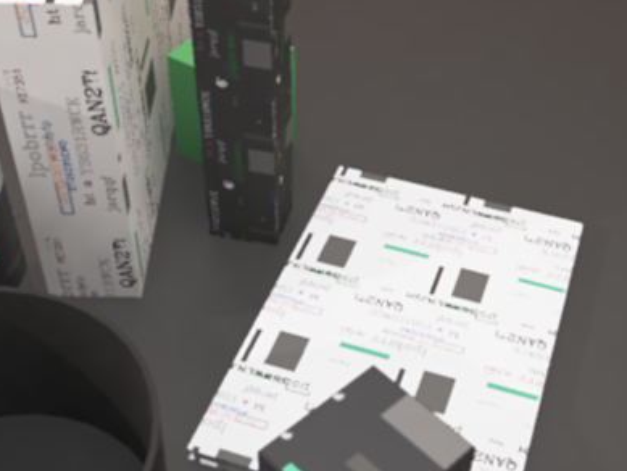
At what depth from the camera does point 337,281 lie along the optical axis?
0.59 meters

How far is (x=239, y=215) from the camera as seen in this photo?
24.19 inches

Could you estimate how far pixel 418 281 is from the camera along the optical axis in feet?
1.94

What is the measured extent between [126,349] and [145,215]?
17.2 centimetres

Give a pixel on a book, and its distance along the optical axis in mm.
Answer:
(410, 315), 572 mm

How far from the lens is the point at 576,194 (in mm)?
665

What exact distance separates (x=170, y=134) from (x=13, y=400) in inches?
9.49

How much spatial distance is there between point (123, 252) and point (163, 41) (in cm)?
16.7

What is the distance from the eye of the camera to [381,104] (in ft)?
2.42

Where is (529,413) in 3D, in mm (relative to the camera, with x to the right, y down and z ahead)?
(114, 94, 522)

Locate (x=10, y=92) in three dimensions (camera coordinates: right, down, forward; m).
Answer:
(-0.148, -0.070, 0.495)

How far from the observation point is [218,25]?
52.4 cm

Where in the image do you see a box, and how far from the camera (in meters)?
(242,70), 0.540 meters

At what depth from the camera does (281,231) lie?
2.068ft

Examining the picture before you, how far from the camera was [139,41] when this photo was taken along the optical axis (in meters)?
0.58
